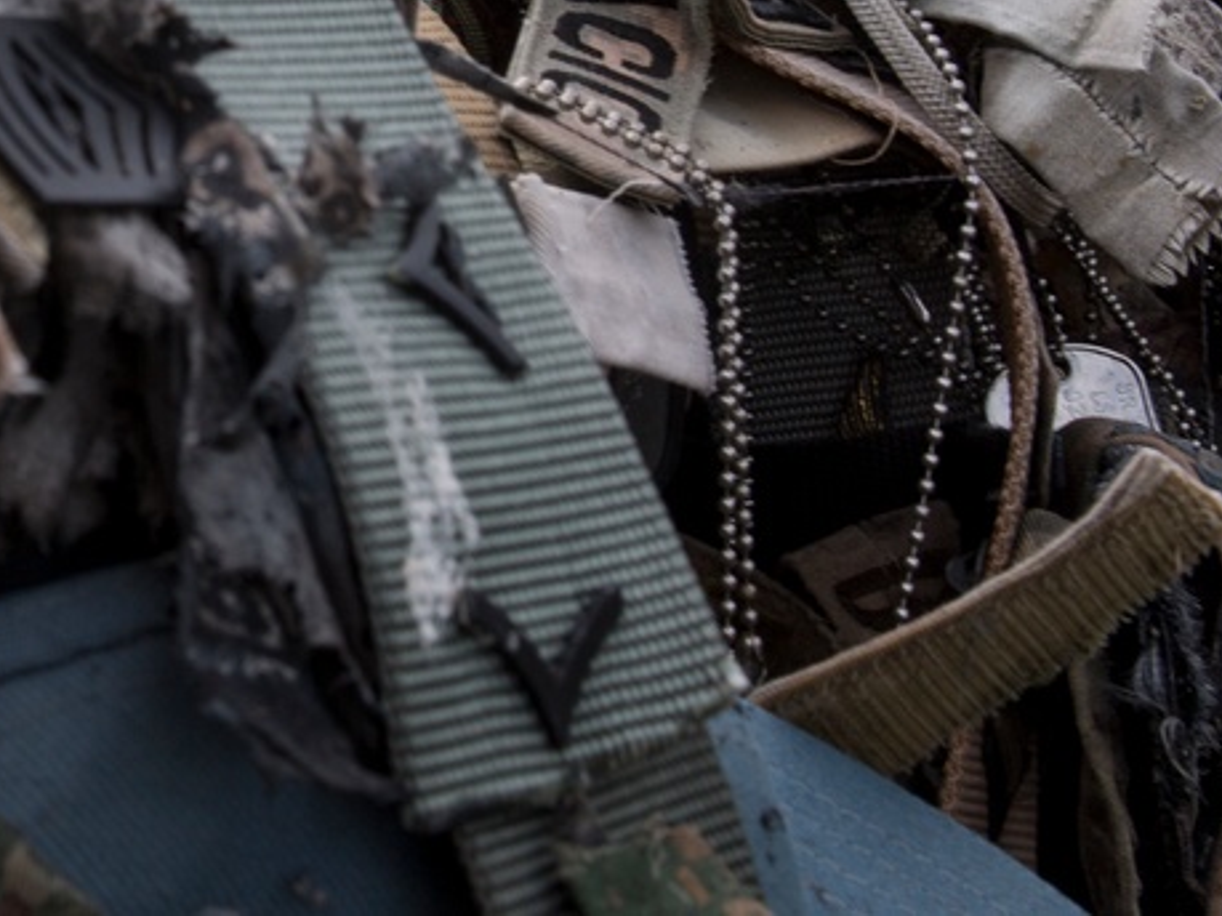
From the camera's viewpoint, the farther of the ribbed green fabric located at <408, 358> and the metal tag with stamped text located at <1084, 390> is the metal tag with stamped text.
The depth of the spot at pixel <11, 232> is 59.9 cm.
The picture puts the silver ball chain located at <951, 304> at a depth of 80.2 cm.
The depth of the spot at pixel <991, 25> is 81.9 cm.
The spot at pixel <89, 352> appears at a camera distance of 61.9 cm.
